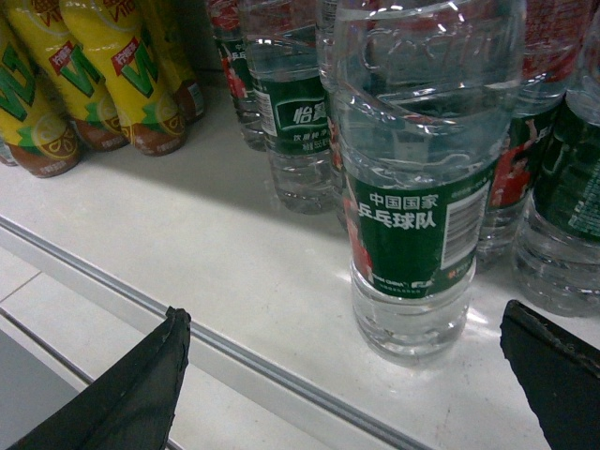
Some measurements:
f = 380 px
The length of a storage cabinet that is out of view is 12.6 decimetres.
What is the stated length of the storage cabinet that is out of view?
12.6 decimetres
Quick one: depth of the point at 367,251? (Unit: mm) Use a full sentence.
From where the picture was taken, the point at 367,251 is about 148 millimetres away.
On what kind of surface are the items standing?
A pale, smooth shelf
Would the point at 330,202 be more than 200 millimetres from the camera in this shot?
Yes.
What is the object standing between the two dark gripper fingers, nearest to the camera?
A clear plastic water bottle
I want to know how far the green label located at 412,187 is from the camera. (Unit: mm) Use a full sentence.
The picture puts the green label located at 412,187 at a depth of 118 millimetres.
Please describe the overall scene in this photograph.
Several clear plastic bottles with green labels stand on a pale shelf, with one bottle in front of the others. A group of yellow bottles is at the upper left. Two dark gripper fingers reach in from the lower edge of the view.
